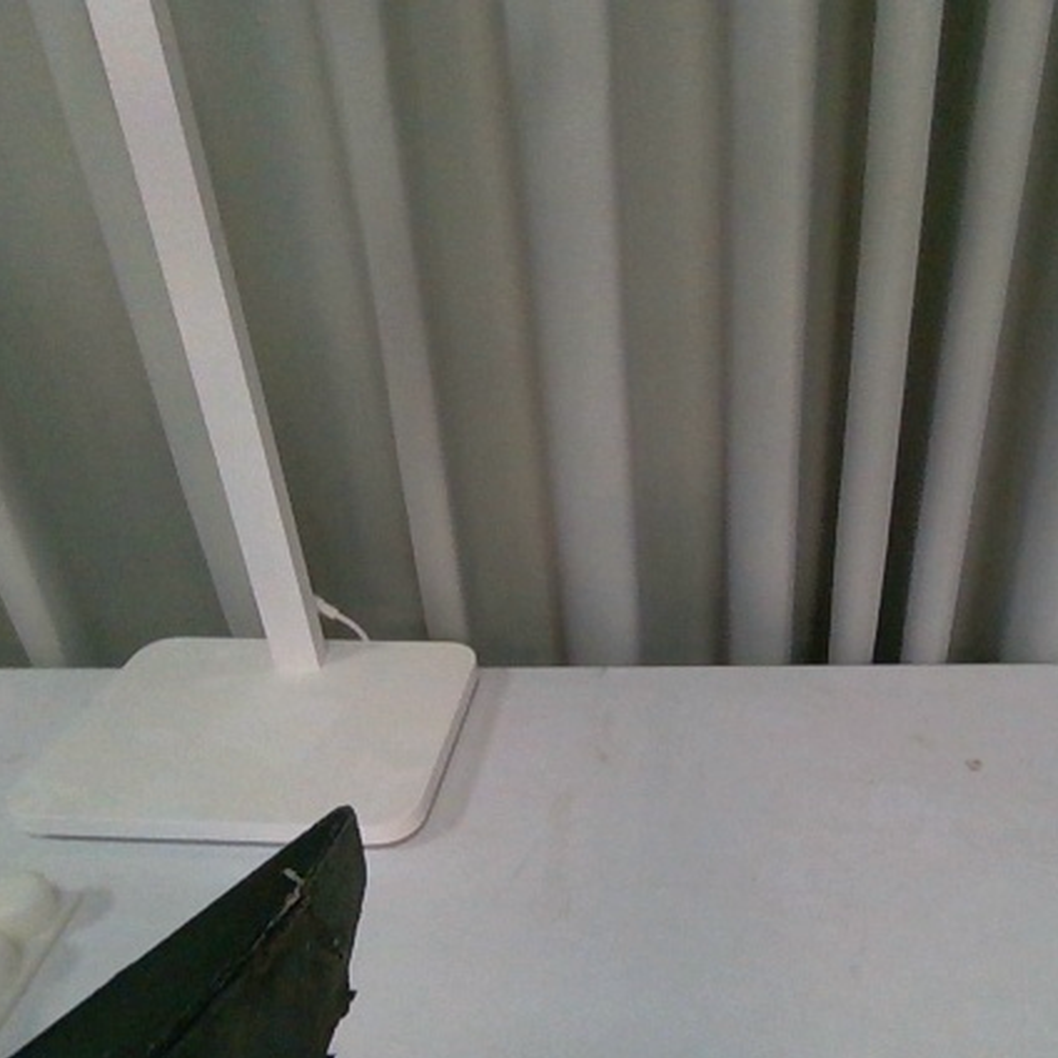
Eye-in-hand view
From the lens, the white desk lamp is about 51.5 cm away.
